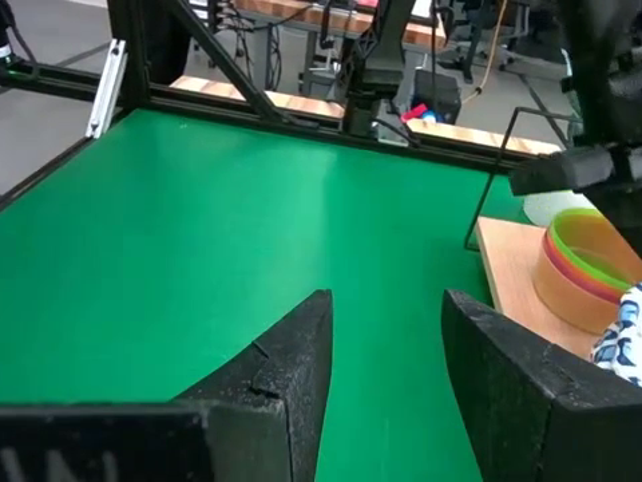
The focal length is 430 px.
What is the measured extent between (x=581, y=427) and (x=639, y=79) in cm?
27.0

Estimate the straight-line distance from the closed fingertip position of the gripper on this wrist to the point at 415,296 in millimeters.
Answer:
358

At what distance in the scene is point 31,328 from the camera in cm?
37.9

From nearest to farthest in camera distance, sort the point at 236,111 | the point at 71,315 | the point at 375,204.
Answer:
1. the point at 71,315
2. the point at 375,204
3. the point at 236,111

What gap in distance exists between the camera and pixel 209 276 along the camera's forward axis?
17.62 inches

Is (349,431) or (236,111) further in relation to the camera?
(236,111)

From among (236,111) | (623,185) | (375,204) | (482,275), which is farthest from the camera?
(236,111)

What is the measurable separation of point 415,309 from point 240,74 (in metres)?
0.484

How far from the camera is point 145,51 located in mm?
722

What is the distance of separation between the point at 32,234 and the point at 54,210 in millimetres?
43

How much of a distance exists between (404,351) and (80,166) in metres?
0.469

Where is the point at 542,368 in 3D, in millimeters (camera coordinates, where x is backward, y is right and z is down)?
(-65, 35, 20)

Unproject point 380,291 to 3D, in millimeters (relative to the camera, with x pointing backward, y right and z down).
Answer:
(-455, 63, 53)

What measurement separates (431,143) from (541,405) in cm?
71.6

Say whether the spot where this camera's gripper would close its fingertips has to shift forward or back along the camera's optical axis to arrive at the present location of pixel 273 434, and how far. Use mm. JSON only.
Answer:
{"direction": "back", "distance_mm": 56}

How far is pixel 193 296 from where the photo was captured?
1.392ft

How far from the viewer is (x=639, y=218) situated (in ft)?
0.914

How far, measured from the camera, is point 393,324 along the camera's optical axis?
42.0 centimetres

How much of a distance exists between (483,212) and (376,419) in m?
0.367

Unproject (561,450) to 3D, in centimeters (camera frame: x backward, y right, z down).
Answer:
(-5.7, 3.3, 2.9)

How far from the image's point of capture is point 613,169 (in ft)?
0.873

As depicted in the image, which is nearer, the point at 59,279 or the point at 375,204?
the point at 59,279

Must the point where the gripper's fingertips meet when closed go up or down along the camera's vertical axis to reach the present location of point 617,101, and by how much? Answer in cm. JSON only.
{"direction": "up", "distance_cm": 10.4}

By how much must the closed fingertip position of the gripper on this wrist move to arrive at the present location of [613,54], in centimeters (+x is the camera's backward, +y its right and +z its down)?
(-13.9, 15.6, -13.1)

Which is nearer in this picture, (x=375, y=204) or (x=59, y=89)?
(x=375, y=204)

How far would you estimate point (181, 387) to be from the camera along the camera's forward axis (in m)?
0.347

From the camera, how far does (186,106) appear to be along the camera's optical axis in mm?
736
